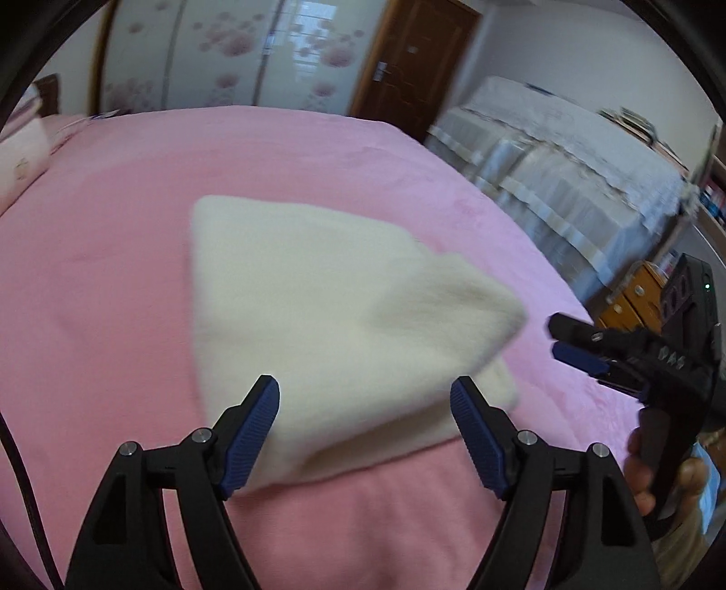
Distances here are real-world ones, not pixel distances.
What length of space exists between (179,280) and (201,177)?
0.973 feet

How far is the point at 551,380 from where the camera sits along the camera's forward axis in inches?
11.96

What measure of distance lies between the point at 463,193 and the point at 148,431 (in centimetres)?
82.3

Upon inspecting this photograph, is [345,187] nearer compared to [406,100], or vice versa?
[345,187]

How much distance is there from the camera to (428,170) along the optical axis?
762mm

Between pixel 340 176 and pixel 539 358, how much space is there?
19.81 inches

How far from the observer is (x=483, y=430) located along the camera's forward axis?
78 mm

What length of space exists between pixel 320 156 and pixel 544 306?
597 millimetres

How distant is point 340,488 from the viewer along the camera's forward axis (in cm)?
16.3

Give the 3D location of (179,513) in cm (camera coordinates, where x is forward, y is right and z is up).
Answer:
(11.3, -11.6, -13.0)

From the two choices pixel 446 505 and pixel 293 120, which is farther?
pixel 293 120

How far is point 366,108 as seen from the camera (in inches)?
84.48

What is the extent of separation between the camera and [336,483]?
0.164m

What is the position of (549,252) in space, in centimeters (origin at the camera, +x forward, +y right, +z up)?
(104.7, 85.2, 26.1)

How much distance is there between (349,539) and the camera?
0.137 metres

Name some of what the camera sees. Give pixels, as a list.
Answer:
- sliding wardrobe (227, 55)
- pink bed (114, 272)
- cream fluffy garment (327, 318)
- wooden door (409, 68)

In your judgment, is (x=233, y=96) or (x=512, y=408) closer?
(x=512, y=408)

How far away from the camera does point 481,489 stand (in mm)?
183
